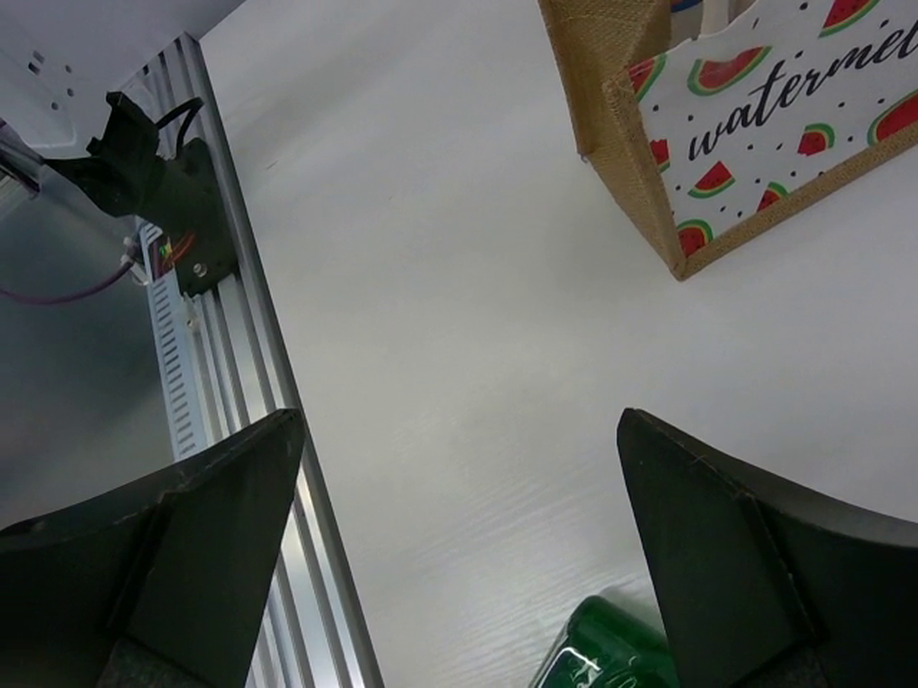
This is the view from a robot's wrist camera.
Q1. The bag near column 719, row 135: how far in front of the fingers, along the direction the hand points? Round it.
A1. 0.20 m.

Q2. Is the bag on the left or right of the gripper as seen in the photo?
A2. Right.

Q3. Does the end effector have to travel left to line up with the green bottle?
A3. No.

